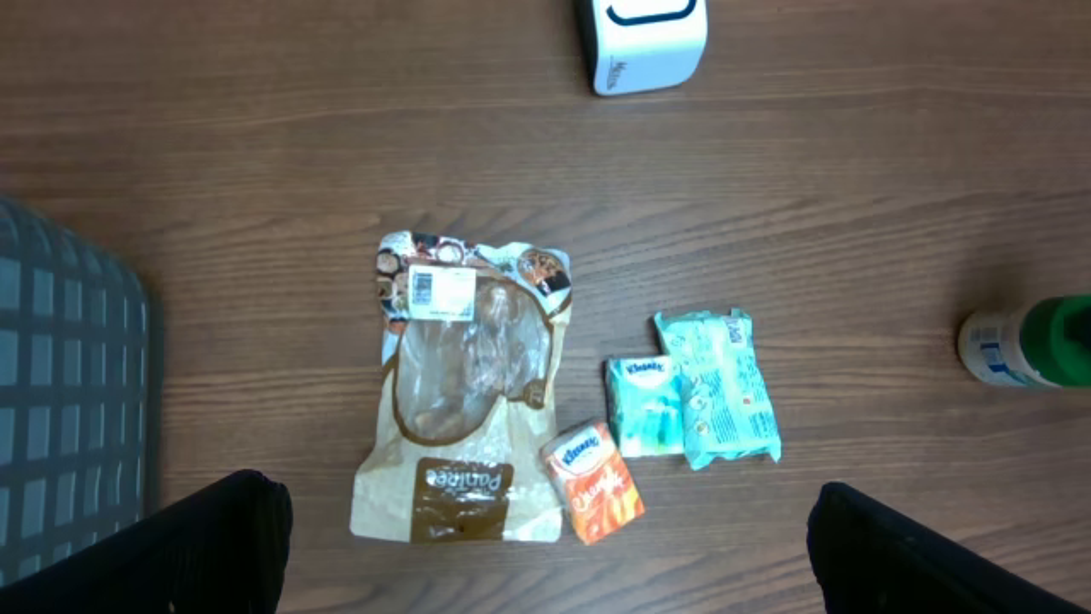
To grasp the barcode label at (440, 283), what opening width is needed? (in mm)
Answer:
47
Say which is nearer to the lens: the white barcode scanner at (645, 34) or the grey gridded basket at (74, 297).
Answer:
grey gridded basket
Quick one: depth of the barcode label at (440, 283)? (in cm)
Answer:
41.0
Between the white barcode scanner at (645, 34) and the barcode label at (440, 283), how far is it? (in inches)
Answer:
9.6
